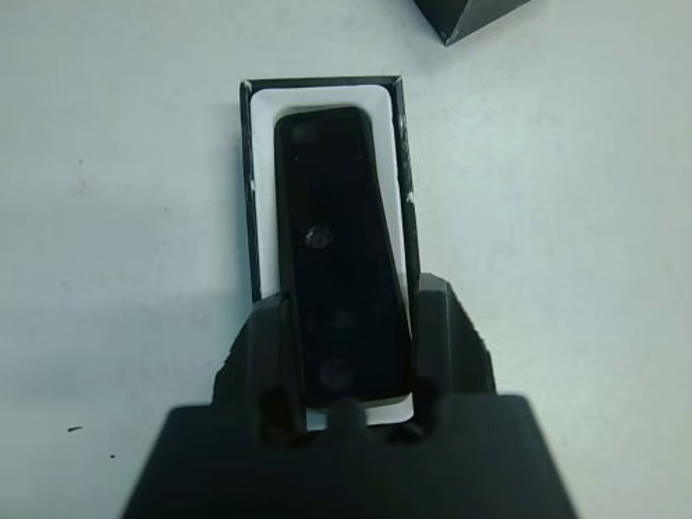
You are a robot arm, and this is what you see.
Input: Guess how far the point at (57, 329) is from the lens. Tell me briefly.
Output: Its depth is about 13.1 centimeters.
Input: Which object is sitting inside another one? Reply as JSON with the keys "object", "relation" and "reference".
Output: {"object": "black phone", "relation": "in", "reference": "black box with white lining"}
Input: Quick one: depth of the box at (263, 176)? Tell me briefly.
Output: 12.1 centimeters from the camera.
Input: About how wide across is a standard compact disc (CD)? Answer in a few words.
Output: about 12 centimetres
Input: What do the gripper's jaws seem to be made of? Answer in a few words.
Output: black plastic
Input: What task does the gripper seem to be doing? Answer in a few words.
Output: putting a phone into its box, or taking it out
